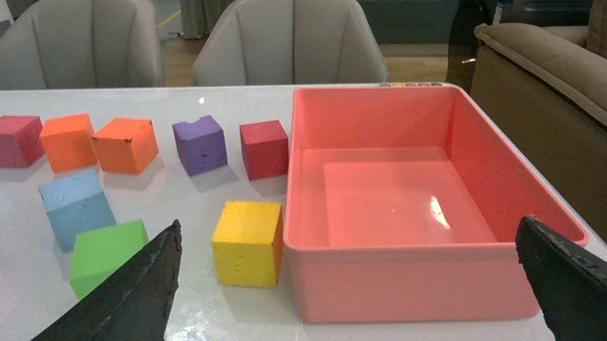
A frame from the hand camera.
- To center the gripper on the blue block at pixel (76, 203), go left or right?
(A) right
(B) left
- B
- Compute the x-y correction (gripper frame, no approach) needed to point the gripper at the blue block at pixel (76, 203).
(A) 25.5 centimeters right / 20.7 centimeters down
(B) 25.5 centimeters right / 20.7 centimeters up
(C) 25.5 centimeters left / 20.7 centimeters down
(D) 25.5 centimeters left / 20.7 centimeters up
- C
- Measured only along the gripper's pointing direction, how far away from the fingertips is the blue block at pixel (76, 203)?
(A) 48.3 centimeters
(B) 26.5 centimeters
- B
